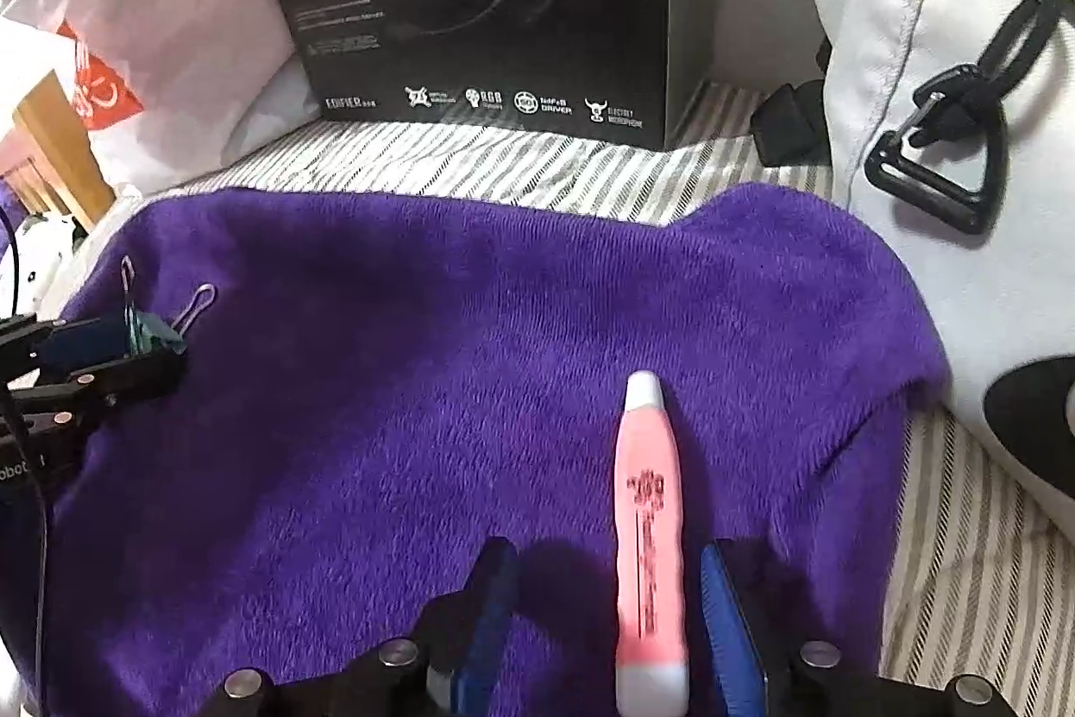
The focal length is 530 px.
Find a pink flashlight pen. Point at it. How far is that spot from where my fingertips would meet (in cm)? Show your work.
Where the fingertips would meet: at (615, 562), depth ≈ 12.9 cm
Pink flashlight pen: at (653, 665), depth ≈ 10.5 cm
Ahead = object depth - fingertip depth = 10.5 - 12.9 = -2.4 cm
Right of the fingertips ≈ 0.8 cm
Down from the fingertips ≈ 1.7 cm
Straight-line distance = √(ahead² + right² + down²) = √((-2.4)² + 0.8² + 1.7²) = 3.0 cm
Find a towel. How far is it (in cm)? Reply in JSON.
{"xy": [405, 385], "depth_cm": 15.4}
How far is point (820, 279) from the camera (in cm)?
12.3
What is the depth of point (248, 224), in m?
0.166
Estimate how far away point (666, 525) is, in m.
0.120
